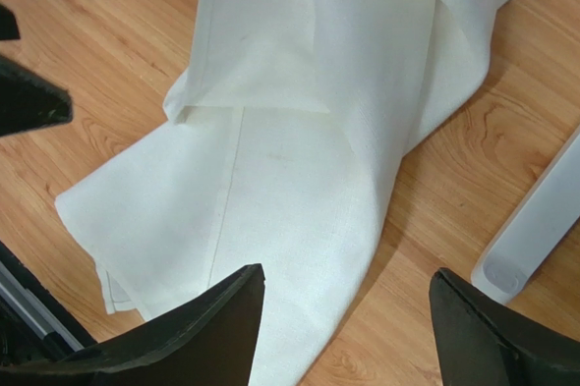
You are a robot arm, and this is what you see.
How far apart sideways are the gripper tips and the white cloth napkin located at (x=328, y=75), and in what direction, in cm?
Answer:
left 1.0
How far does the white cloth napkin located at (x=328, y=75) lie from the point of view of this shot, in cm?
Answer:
25.0
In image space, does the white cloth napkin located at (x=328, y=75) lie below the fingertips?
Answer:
no
